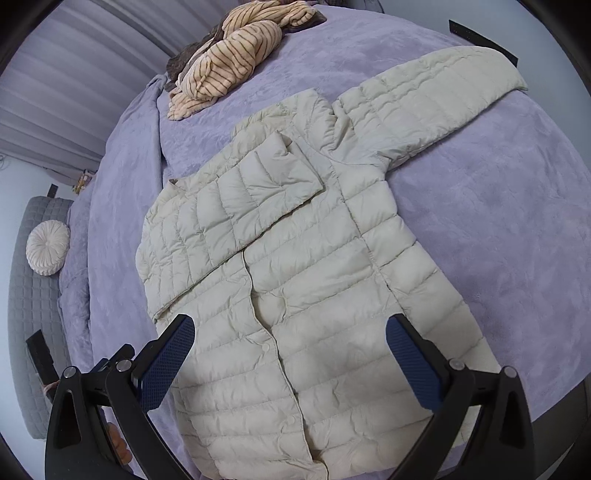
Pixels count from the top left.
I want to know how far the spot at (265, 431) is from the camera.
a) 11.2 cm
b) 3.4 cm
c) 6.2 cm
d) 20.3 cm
d
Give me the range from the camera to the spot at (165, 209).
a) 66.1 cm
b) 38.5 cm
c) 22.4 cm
b
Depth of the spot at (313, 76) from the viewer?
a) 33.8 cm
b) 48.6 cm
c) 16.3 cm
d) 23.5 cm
a
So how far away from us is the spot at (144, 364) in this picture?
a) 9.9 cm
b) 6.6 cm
b
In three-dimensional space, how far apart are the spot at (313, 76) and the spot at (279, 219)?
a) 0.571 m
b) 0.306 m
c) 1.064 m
b
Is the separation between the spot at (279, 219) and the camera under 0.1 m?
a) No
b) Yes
a
